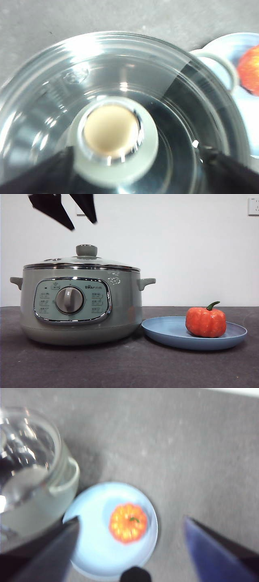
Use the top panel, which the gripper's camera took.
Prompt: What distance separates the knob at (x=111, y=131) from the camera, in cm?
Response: It's about 17.8 centimeters away.

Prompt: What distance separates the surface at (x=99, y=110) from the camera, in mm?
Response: Maybe 184 millimeters.

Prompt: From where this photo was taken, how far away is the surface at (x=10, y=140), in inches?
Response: I'd say 9.9 inches.

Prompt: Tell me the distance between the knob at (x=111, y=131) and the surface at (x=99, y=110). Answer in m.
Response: My estimate is 0.018 meters.

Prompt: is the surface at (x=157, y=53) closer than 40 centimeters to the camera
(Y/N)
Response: Y

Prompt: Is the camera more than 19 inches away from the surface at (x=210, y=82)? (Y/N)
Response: N

